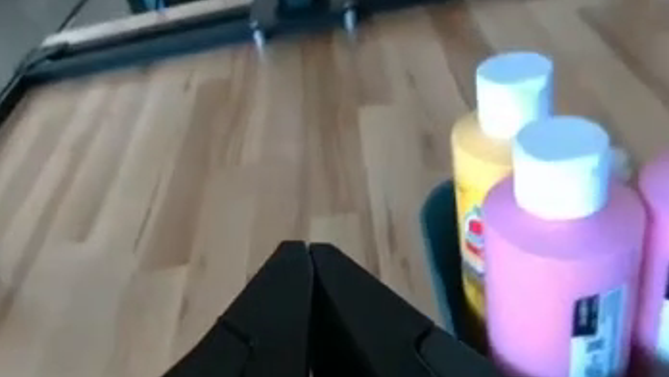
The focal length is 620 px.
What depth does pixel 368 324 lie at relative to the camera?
0.250 ft

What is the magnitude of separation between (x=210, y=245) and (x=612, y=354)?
288 mm

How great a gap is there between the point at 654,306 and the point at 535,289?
0.172 feet

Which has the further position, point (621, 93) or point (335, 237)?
point (621, 93)

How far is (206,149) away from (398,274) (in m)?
0.242

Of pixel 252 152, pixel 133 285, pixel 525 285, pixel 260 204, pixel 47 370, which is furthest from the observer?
pixel 252 152

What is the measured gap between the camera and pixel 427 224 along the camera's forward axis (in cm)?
31.1

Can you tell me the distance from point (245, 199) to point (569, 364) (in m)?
0.305

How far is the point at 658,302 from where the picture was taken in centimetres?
23.1

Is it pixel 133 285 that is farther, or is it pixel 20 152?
pixel 20 152

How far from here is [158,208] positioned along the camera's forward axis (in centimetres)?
49.5

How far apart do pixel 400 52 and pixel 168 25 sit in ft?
1.093

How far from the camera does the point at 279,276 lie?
90mm

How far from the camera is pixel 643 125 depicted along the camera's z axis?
1.544 feet

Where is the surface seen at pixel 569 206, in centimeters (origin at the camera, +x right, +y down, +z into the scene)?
(7.0, 0.5, 20.0)

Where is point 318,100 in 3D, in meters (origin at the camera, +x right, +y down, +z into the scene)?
(-0.017, -0.082, 0.588)

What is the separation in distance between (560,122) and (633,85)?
13.86 inches

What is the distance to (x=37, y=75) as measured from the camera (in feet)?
2.495

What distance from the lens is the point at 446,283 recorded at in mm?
306

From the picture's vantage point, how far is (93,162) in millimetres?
575

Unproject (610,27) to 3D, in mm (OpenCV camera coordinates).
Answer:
(247, -146, 597)

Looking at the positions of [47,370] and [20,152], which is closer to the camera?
[47,370]

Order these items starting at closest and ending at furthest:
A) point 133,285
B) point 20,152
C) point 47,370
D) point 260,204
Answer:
point 47,370
point 133,285
point 260,204
point 20,152
